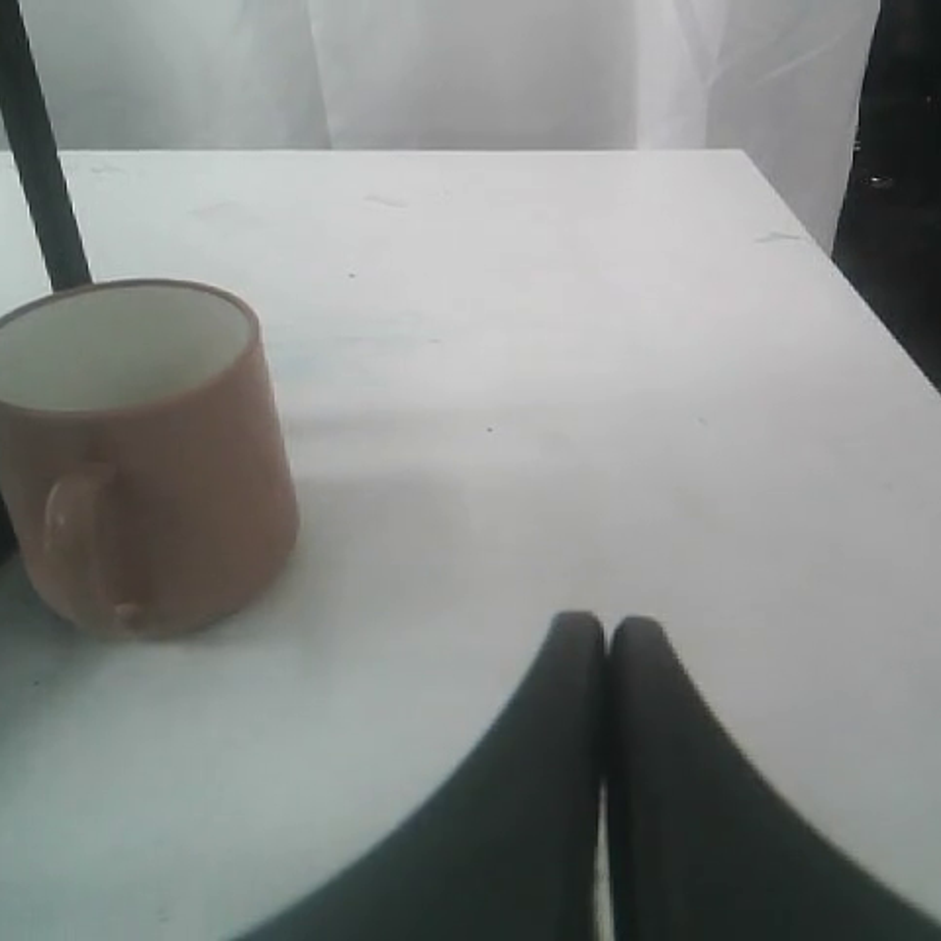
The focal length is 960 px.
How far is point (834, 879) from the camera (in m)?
0.068
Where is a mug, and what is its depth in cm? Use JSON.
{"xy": [140, 455], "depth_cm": 28.4}
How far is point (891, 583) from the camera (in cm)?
37.3
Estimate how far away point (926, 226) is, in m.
2.388
